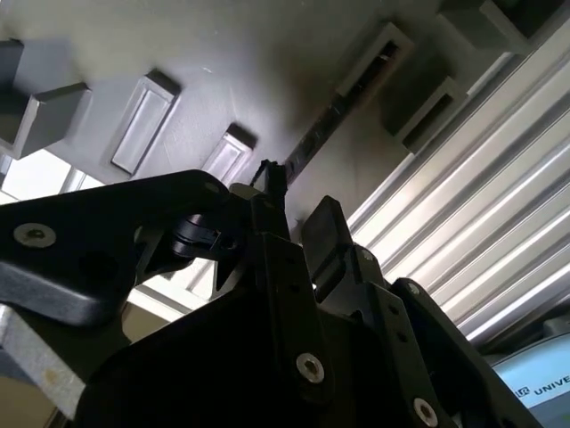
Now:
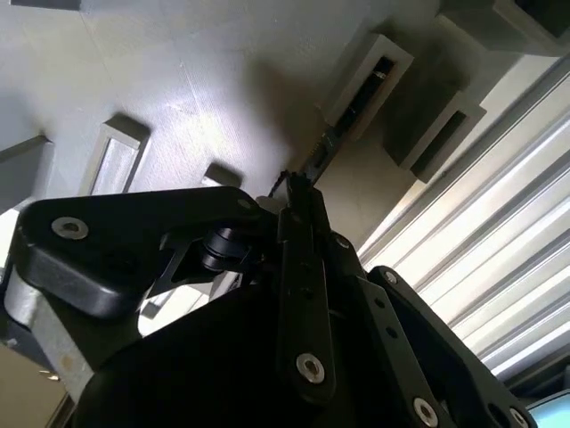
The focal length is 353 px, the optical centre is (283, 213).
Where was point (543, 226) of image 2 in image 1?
[520, 188]
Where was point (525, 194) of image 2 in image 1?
[503, 158]
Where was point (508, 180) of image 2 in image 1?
[487, 145]
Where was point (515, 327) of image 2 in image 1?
[498, 285]
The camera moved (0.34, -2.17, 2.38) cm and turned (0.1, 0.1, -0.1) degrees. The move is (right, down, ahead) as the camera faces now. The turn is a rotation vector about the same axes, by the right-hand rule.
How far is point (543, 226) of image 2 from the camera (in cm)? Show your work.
Match in image 1: (520, 188)
Lens distortion: small
With the camera's turn undone = (520, 188) rotated by (-0.1, -0.1, 0.1) degrees = (519, 189)
Parallax in y = 189 - 226 = -37 px
Pixels from centre = 189 - 213 = -24 px
Depth = (focal length * move down - pixels from centre * move ahead) / parallax = (353 * (-2.17) - (-24) * 2.38) / (-37) = (-766.01 - (-57.12)) / (-37) = -708.89 / (-37) = 19.2 cm
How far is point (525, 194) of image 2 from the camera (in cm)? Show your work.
Match in image 1: (503, 158)
Lens distortion: small
With the camera's turn undone = (503, 158) rotated by (-0.1, -0.1, 0.1) degrees = (502, 159)
Parallax in y = 159 - 194 = -35 px
Pixels from centre = 159 - 213 = -54 px
Depth = (focal length * move down - pixels from centre * move ahead) / parallax = (353 * (-2.17) - (-54) * 2.38) / (-35) = (-766.01 - (-128.52)) / (-35) = -637.49 / (-35) = 18.2 cm
